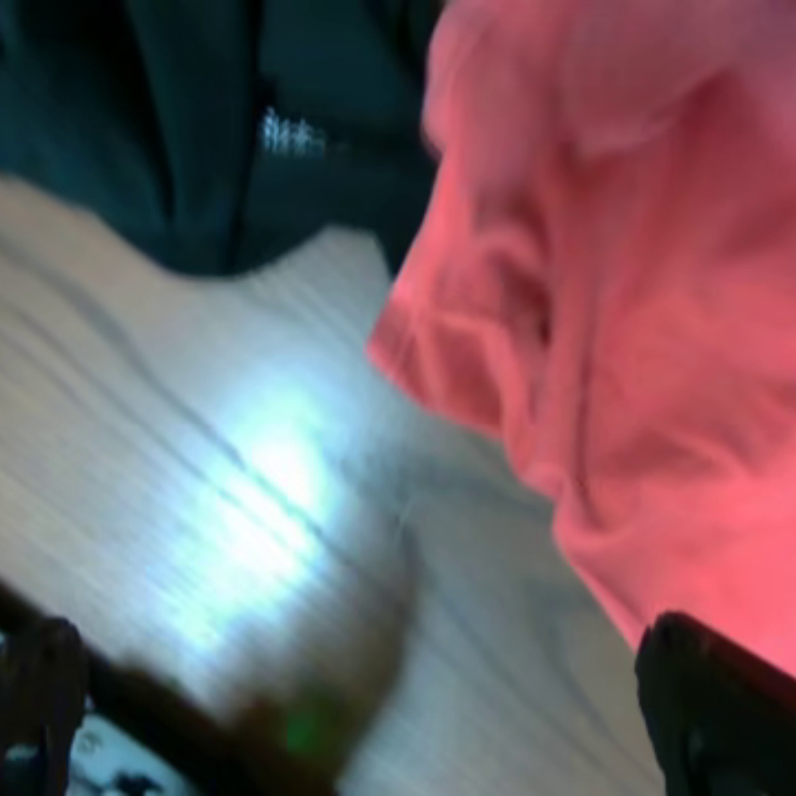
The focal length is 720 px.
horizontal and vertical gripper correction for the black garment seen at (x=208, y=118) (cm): 6 to the left, 5 up
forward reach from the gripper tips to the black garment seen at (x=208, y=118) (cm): 20
